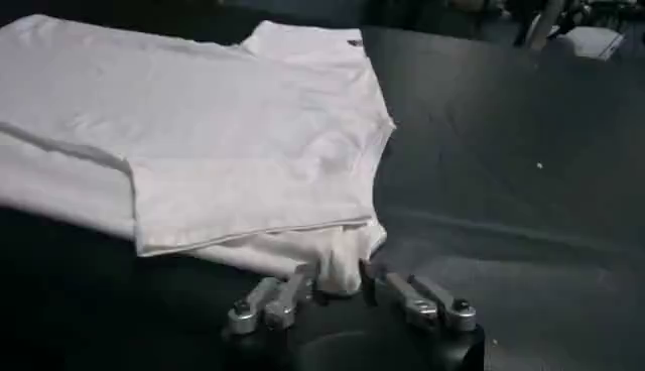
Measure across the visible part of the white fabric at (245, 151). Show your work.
Actual span ≈ 37.9 cm
Edges: (9, 132), (376, 163)
Apparent span = √((376 − 9)² + (163 − 132)²) = 368 px
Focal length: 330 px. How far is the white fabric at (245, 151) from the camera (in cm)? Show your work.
Depth = focal length × actual span ÷ apparent span = 330 × 37.9 ÷ 368 = 34.0 cm
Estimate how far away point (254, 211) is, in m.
0.26
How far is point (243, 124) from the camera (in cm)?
36.6
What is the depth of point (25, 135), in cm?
32.9
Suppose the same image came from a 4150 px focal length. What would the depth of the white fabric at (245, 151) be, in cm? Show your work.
Depth = focal length × actual span ÷ apparent span = 4150 × 37.9 ÷ 368 = 427.4 cm
